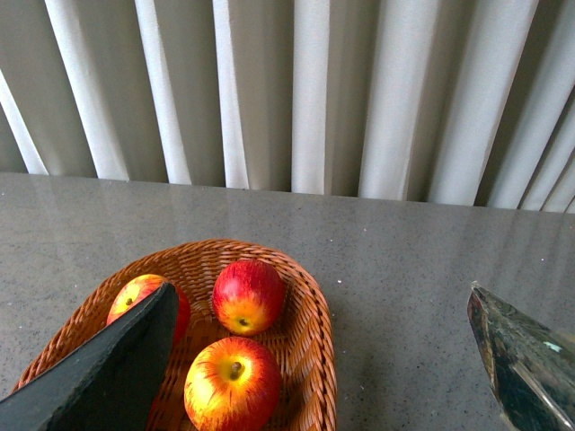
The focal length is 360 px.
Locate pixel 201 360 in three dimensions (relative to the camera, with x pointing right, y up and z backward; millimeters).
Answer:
(-62, -103, -262)

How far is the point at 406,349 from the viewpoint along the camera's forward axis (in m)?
0.380

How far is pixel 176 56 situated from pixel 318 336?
49.0cm

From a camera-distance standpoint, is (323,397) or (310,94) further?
(310,94)

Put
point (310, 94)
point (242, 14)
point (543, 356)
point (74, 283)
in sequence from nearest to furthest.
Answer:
point (543, 356)
point (74, 283)
point (242, 14)
point (310, 94)

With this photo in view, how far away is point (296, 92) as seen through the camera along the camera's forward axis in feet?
1.897

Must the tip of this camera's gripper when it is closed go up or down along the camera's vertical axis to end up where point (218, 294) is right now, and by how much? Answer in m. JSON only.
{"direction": "down", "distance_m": 0.050}

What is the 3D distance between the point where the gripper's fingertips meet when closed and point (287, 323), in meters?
0.278

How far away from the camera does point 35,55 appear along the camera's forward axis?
0.620m

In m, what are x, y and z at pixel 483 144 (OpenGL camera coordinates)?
(0.325, 0.126, -0.587)

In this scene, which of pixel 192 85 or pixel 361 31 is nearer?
pixel 361 31

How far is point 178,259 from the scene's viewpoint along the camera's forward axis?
410 millimetres

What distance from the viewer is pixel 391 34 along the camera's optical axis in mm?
524

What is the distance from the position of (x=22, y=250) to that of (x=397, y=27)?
0.640m

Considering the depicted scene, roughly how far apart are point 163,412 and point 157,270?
149mm

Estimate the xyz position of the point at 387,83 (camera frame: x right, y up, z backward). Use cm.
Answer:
(15.8, 21.6, -55.9)

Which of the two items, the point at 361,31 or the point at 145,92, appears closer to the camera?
the point at 361,31

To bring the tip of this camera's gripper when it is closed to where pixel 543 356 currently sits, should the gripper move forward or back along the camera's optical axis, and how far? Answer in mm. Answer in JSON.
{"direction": "back", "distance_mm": 30}

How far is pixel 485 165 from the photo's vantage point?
615 millimetres

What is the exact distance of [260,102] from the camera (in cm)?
59.6

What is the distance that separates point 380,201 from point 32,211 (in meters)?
0.625

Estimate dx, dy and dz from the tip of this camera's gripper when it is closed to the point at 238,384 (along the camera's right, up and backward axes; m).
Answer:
(-0.043, -0.095, -0.150)

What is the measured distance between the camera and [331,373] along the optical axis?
0.270 meters

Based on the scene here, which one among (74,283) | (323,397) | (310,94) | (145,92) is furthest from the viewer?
(145,92)

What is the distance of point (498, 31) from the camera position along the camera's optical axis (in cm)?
49.9

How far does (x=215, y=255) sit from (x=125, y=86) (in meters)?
0.413

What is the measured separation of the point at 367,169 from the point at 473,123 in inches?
7.36
